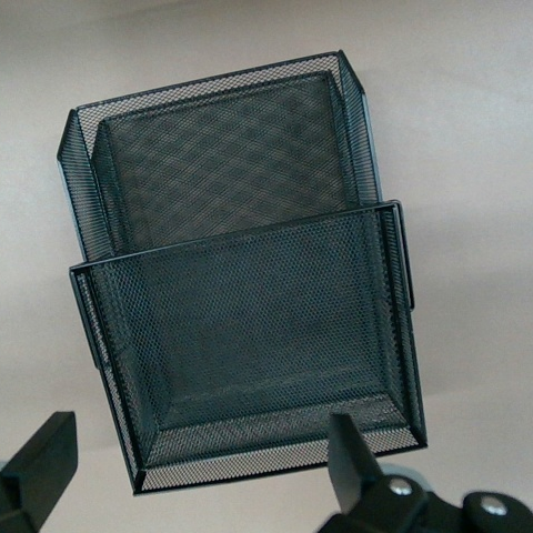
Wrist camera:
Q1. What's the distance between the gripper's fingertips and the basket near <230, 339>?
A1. 12.7 inches

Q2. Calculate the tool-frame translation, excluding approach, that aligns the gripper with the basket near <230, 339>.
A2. 0.3 inches right and 2.3 inches down

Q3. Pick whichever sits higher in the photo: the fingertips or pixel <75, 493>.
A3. the fingertips

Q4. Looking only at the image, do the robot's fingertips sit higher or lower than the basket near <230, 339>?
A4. lower

